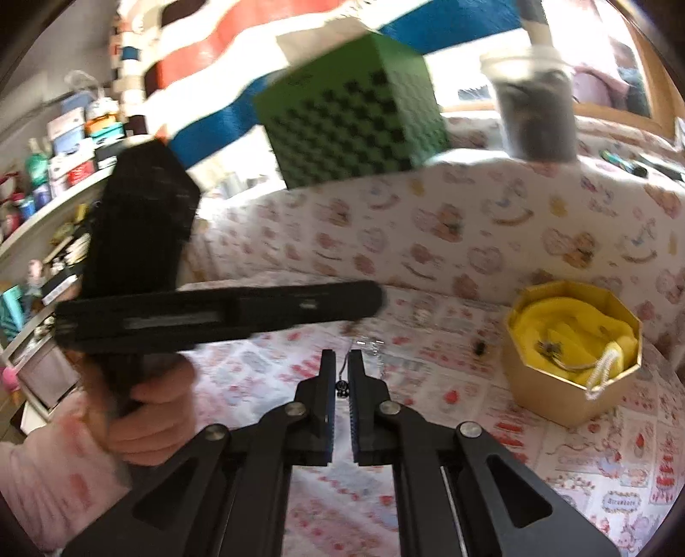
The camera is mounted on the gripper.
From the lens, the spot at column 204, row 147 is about 29.9 cm away.
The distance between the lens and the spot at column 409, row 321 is 25.6 cm.
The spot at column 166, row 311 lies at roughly 7.2 cm from the camera.
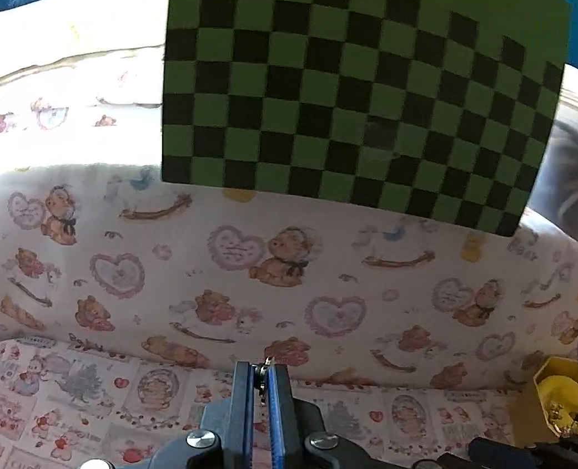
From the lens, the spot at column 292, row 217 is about 16.8 cm away.
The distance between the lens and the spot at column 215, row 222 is 16.8 cm.
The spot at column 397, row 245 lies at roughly 17.6 cm from the camera.
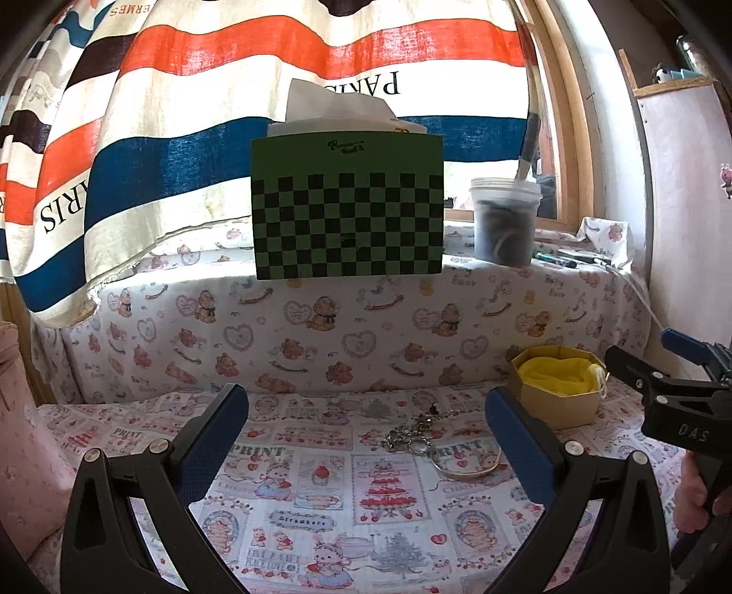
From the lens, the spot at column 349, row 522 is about 14.9 cm away.
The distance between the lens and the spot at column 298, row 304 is 27.7 cm.
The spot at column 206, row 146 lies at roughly 21.6 cm from the camera.
